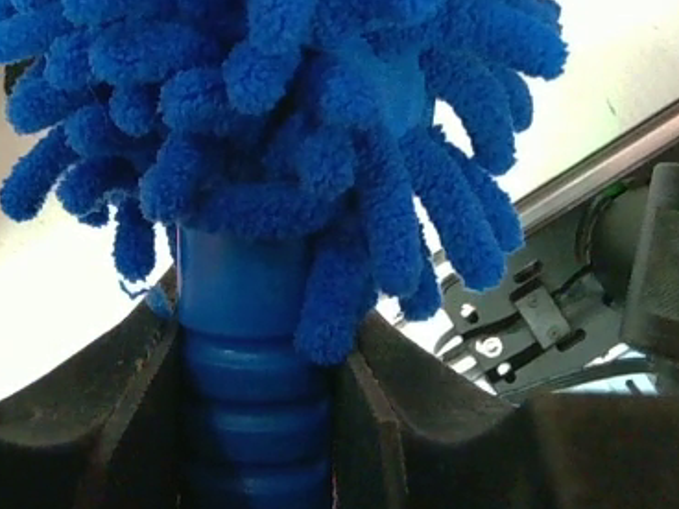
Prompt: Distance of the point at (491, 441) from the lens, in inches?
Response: 1.8in

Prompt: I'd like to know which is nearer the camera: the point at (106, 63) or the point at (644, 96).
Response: the point at (106, 63)

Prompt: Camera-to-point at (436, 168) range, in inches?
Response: 4.1in

